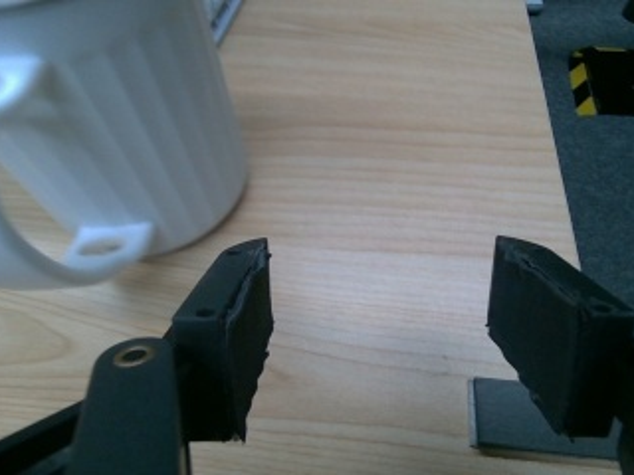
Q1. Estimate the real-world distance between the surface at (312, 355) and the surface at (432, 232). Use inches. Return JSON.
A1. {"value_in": 2.8}

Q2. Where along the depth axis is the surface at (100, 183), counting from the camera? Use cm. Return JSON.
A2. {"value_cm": 13.9}

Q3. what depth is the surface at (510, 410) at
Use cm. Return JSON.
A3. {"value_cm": 12.9}

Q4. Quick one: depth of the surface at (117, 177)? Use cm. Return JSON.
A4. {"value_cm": 14.0}

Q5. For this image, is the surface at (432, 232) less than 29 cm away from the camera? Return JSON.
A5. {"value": true}

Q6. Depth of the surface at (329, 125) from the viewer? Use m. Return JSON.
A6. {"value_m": 0.221}

